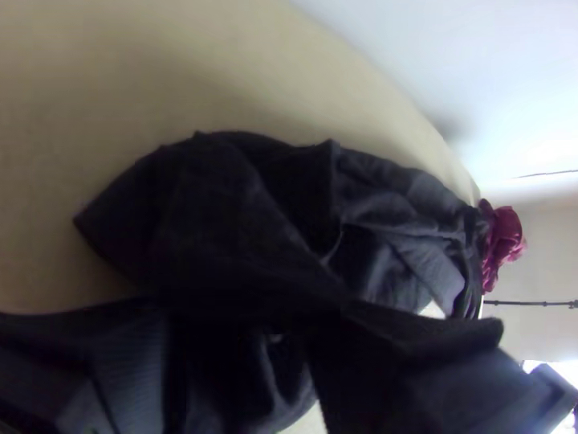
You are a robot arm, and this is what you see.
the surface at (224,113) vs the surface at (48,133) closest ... the surface at (48,133)
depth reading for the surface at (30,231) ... 64 millimetres
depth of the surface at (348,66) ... 195 millimetres
